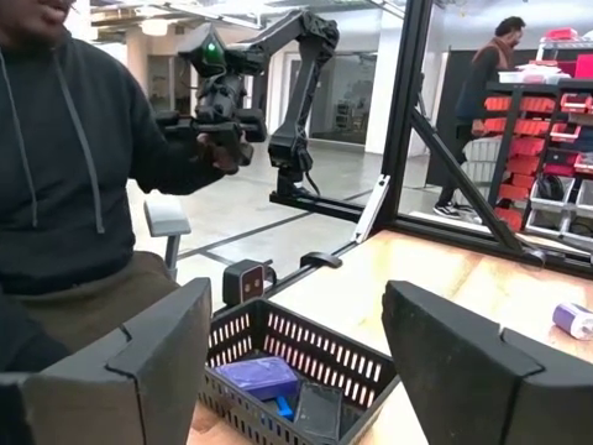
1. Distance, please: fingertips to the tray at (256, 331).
0.291 metres
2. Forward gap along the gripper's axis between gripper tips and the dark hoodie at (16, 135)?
0.345 metres
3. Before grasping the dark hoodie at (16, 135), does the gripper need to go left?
yes
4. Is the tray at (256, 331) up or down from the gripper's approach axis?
down
